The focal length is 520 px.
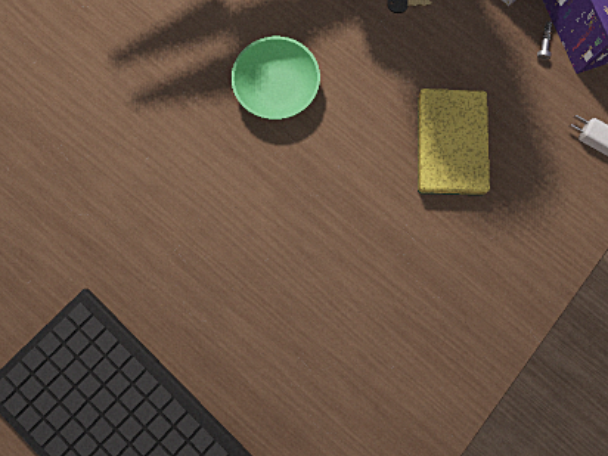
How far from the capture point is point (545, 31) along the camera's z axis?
22.04 inches

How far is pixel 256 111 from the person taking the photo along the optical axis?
559 millimetres

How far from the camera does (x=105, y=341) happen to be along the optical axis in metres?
0.54

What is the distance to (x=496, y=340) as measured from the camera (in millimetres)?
533

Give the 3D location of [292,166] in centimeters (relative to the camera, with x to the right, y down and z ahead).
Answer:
(-1.1, -6.8, 57.0)

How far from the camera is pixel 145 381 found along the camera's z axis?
53.6 centimetres

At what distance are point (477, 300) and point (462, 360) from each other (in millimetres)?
63

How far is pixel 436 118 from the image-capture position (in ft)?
1.78

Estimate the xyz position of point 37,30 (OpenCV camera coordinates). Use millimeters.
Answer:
(-297, -223, 609)

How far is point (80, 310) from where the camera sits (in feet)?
1.80

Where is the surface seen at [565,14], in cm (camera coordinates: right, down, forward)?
(29.2, -23.9, 53.9)

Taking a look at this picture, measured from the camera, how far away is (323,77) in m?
0.58

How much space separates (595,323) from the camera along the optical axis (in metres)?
1.24
